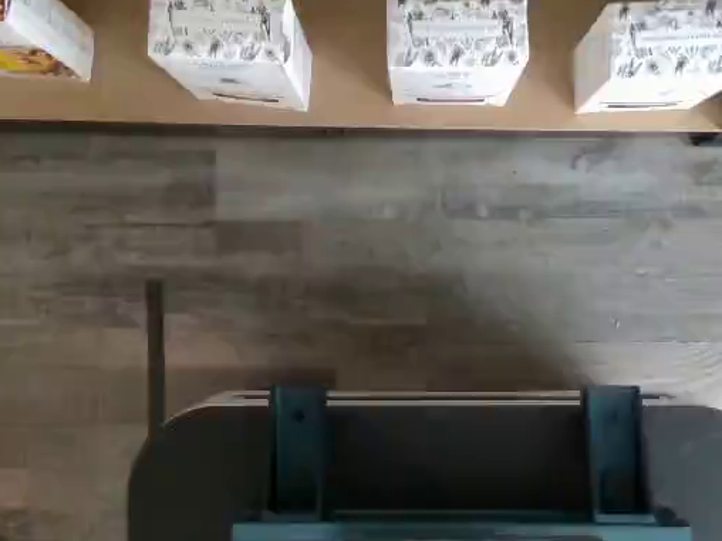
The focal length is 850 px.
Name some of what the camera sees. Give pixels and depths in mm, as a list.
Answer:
- yellow snack box (4, 14): 747 mm
- tan board (353, 95): 930 mm

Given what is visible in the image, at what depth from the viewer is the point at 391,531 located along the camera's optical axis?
592mm

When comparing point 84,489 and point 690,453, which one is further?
point 84,489

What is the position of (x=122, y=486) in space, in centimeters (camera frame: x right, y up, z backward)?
(-27.6, -25.1, -101.1)

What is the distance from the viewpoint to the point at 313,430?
2.110ft

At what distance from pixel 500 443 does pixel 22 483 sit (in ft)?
2.06

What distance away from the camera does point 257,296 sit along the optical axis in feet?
3.29

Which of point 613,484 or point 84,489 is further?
point 84,489

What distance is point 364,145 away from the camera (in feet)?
3.28

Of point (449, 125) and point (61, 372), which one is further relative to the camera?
point (61, 372)

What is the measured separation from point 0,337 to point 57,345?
67mm

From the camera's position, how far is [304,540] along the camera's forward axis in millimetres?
599

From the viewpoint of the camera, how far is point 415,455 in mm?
663

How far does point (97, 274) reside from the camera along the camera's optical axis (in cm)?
101.6

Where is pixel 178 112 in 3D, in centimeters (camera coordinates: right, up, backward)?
(-19.8, 17.1, -94.0)

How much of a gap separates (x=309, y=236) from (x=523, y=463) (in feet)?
1.43

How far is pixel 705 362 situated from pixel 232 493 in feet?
1.91

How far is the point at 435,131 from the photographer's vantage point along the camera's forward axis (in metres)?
0.99
